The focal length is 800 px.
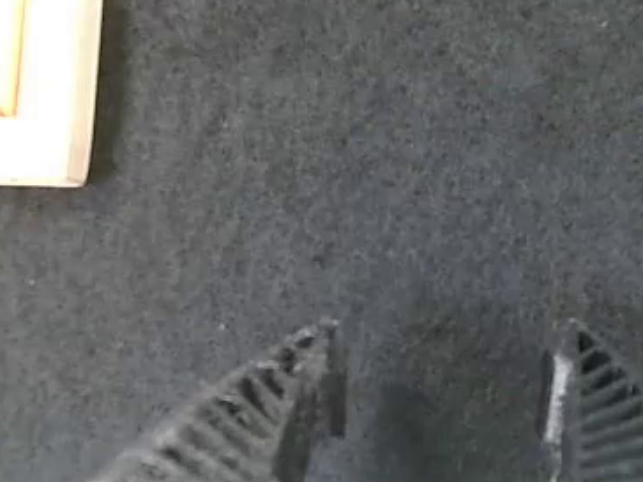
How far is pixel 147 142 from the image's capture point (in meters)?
0.139

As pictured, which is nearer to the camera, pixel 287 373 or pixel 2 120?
pixel 287 373

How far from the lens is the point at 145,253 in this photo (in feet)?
0.456

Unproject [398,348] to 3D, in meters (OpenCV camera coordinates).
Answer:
(0.013, 0.018, 0.131)

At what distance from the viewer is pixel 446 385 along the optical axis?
13.0 cm

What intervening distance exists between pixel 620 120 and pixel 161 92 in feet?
0.252

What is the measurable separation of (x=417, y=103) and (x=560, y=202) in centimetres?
2.9

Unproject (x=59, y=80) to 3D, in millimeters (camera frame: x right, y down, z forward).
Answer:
(-43, -27, 138)

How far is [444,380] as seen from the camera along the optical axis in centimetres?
13.0

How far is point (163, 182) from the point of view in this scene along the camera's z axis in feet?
0.453

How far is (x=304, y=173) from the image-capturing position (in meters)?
0.135

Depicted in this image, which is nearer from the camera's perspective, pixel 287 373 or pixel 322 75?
pixel 287 373

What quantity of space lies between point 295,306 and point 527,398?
0.041 m

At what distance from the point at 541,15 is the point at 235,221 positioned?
61 mm

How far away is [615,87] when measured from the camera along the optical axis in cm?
12.7

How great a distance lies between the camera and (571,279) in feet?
0.418

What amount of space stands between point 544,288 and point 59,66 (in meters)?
0.089

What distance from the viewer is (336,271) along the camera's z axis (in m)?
0.134

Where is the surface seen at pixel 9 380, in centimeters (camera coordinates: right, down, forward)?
(-5.2, 2.3, 14.2)

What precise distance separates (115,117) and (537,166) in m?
0.072
